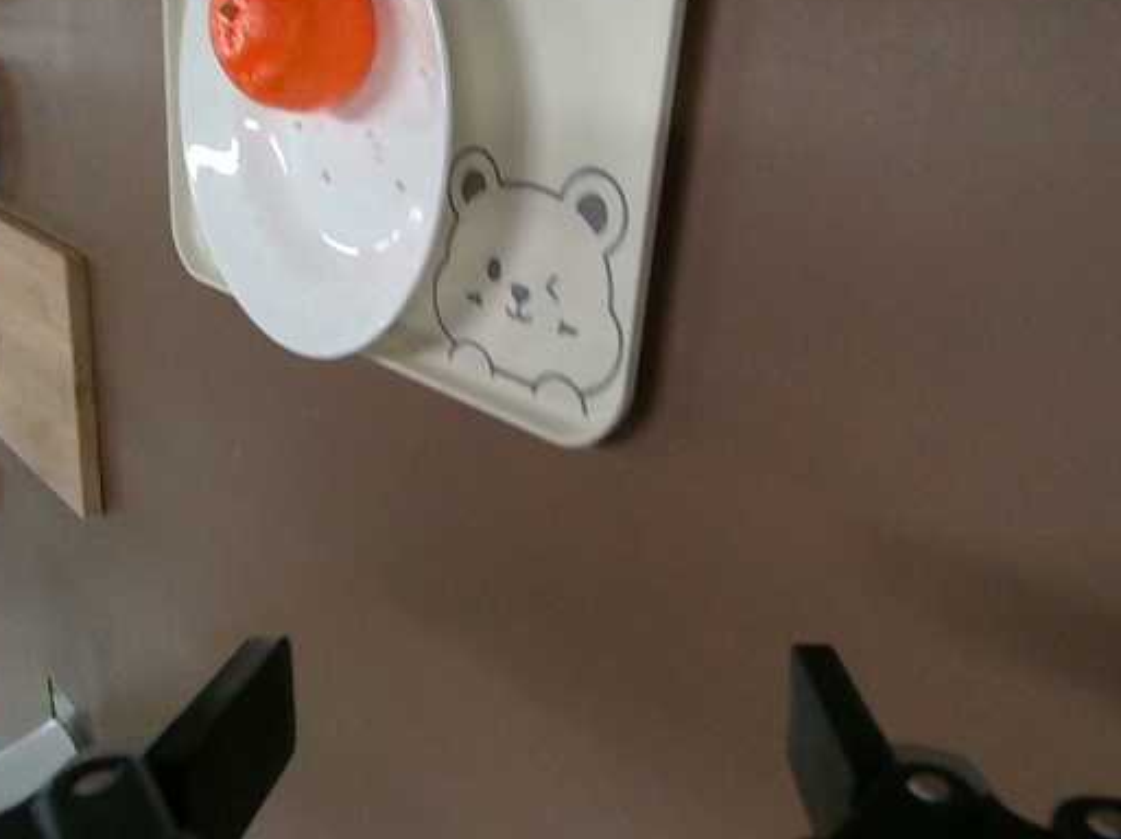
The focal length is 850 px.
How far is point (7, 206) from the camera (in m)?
0.76
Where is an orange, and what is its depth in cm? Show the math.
Position in the image: (293, 20)
Edge pixels: (210, 25), (376, 25)
Size in the image = 376 - 210 = 166 px
Actual size ≈ 7.1 cm
Depth = focal length × actual size / size in the image = 850 × 7.1 / 166 = 36.4 cm
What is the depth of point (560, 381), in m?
0.35
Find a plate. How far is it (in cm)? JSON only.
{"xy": [326, 254], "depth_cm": 45.3}
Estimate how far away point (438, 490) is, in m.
0.43
